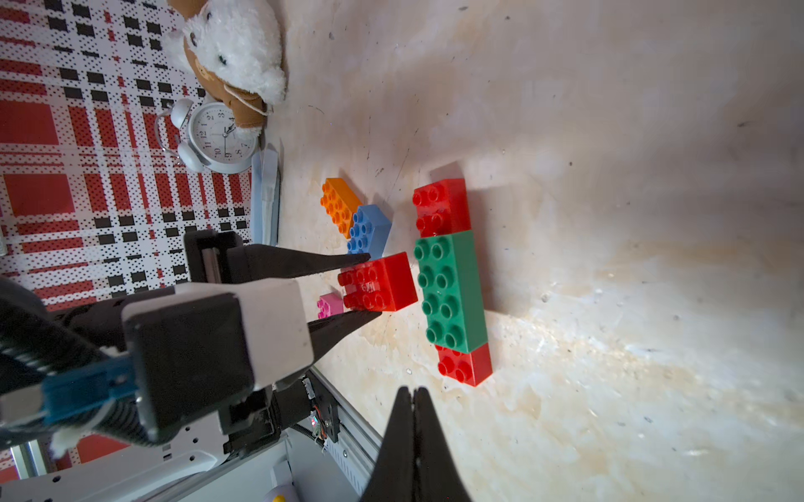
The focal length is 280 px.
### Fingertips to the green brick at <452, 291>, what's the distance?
3 inches

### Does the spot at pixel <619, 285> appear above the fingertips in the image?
yes

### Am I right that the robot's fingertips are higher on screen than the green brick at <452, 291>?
no

